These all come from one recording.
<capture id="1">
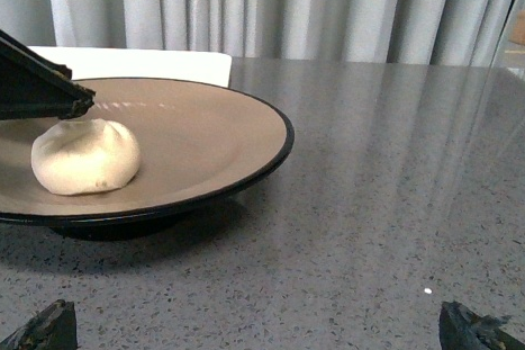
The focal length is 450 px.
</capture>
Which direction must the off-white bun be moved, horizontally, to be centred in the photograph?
Right.

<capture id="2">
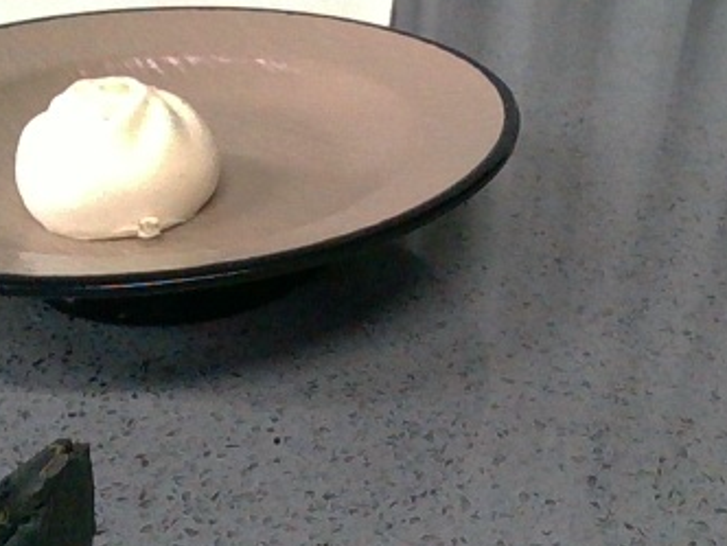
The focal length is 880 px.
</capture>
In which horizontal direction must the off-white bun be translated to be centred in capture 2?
Right.

